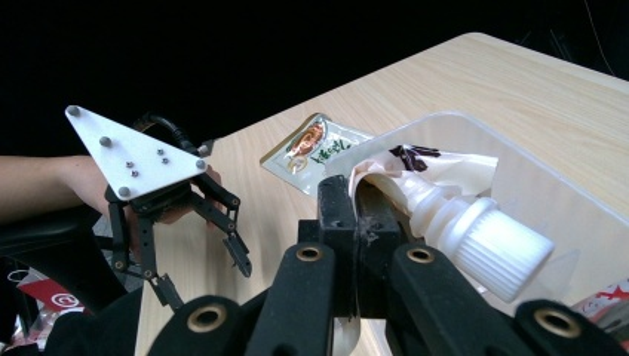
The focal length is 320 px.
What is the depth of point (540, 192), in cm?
21.5
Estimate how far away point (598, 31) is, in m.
1.119
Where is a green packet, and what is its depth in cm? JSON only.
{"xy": [322, 137], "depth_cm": 43.5}
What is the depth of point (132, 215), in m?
0.269
